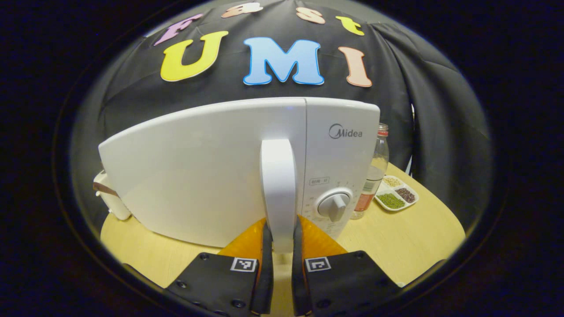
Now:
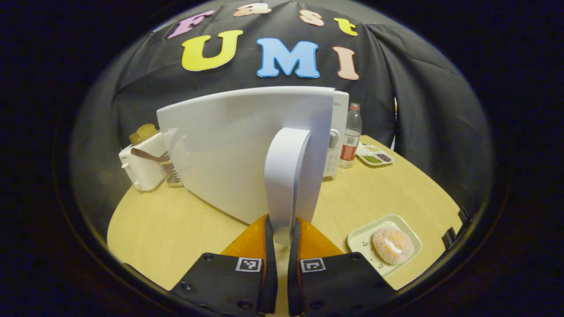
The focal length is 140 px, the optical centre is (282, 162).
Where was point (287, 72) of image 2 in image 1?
[282, 78]
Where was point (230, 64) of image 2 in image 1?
[212, 71]
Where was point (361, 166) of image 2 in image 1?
[376, 213]
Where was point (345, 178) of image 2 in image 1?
[354, 236]
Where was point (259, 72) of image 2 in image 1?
[246, 79]
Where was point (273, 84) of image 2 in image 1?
[263, 94]
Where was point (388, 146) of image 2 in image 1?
[405, 169]
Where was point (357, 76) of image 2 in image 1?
[369, 83]
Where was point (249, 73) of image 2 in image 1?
[235, 81]
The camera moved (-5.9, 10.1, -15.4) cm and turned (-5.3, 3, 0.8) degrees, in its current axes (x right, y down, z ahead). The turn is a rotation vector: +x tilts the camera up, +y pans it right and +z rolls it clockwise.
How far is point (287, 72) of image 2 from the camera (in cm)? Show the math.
Same point in image 1: (282, 78)
Lens distortion: too large to triangulate
Depth by eye ≈ 63.0 cm
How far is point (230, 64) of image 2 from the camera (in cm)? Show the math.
Same point in image 1: (212, 71)
Lens distortion: too large to triangulate
Depth by eye ≈ 52.6 cm
